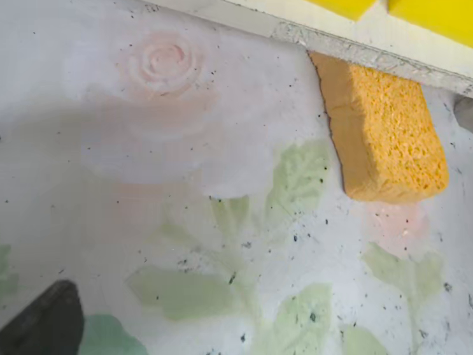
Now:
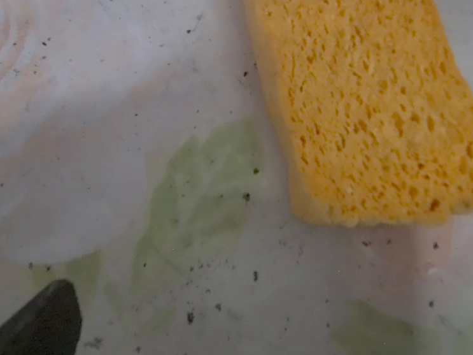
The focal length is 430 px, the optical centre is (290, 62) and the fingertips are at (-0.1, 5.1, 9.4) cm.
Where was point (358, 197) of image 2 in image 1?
[397, 177]
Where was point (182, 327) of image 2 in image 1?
[291, 243]
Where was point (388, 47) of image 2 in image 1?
[405, 114]
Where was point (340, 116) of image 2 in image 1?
[388, 141]
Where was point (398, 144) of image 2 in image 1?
[411, 158]
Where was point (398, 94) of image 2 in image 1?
[410, 136]
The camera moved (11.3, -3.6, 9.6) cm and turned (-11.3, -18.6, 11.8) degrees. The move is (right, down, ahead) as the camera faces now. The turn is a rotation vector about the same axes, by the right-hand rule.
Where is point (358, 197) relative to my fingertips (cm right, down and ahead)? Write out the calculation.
Same point in image 1: (397, 177)
Lens distortion: small
Without the rotation = (397, 177) rotated by (11.3, 18.6, -11.8) degrees = (574, 58)
Shift in x = 574 − 358 = 216 px
Pixels from centre = 574 − 290 = 284 px
Depth = (focal length × move right − pixels from centre × move ahead) ÷ shift = (430 × 11.3 − 284 × 9.6) ÷ 216 = (4859 − 2726.4) ÷ 216 = 2132.6 ÷ 216 = 9.9 cm
Right of the camera ≈ 1.6 cm
Down from the camera ≈ 2.9 cm
Offset = (right, down, depth) − fingertips = (1.6, 2.9, 9.9) − (-0.1, 5.1, 9.4) = (1.7, -2.2, 0.5) cm
Between the fingers? maybe
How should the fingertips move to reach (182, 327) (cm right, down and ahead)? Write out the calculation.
Same point in image 1: (291, 243)
Lens distortion: small
Without the rotation = (291, 243) rotated by (11.3, 18.6, -11.8) degrees = (460, 140)
Shift in x = 460 − 182 = 278 px
Pixels from centre = 460 − 290 = 170 px
Depth = (focal length × move right − pixels from centre × move ahead) ÷ shift = (430 × 11.3 − 170 × 9.6) ÷ 278 = (4859 − 1632) ÷ 278 = 3227 ÷ 278 = 11.6 cm
Right of the camera ≈ -2.9 cm
Down from the camera ≈ 6.7 cm
Offset = (right, down, depth) − fingertips = (-2.9, 6.7, 11.6) − (-0.1, 5.1, 9.4) = (-2.8, 1.6, 2.2) cm
Between the fingers? no
